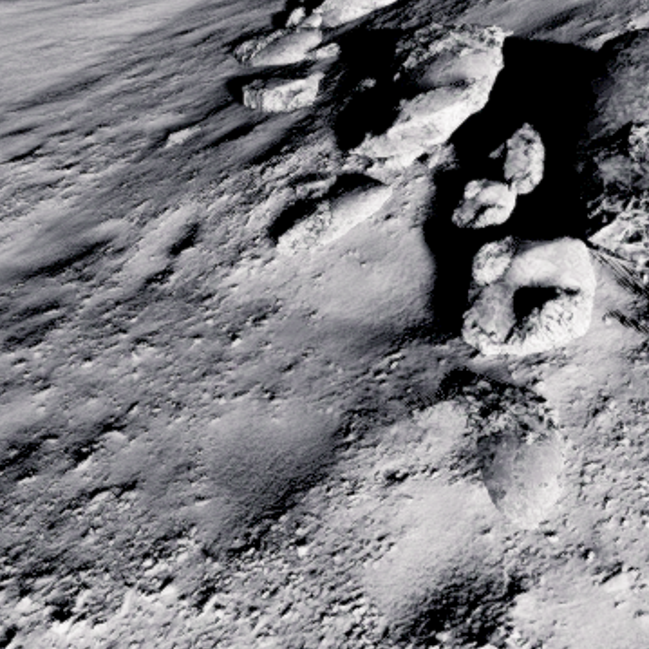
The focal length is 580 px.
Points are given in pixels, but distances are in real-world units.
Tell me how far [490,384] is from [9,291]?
4.87 m

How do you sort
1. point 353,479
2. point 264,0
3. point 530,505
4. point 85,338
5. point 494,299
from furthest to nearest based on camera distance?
point 264,0 → point 85,338 → point 494,299 → point 353,479 → point 530,505

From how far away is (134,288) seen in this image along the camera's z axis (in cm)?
558

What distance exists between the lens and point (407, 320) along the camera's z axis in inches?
171

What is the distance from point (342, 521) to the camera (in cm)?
334

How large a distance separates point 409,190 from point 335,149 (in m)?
1.13

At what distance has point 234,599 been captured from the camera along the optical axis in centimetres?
319

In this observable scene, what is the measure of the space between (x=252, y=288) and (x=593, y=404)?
9.46ft

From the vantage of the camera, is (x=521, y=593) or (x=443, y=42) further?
(x=443, y=42)

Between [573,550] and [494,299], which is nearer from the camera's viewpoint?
[573,550]

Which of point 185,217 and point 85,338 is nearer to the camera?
point 85,338

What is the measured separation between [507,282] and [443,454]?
1283mm

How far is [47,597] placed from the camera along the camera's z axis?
134 inches

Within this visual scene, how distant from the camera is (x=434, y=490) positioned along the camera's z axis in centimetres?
335

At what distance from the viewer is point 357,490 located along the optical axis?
11.3 ft

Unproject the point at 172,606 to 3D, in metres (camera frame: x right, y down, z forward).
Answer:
(-0.77, 1.45, 3.24)

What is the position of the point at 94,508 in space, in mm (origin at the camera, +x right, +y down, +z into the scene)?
(-1386, 1106, 3780)

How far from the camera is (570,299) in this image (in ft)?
11.9

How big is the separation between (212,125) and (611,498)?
6466 millimetres

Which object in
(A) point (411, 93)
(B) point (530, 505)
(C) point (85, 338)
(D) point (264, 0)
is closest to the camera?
(B) point (530, 505)

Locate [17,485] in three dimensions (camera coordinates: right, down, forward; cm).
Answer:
(-200, 103, 408)

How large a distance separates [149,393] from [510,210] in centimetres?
309

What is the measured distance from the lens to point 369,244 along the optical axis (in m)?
4.90
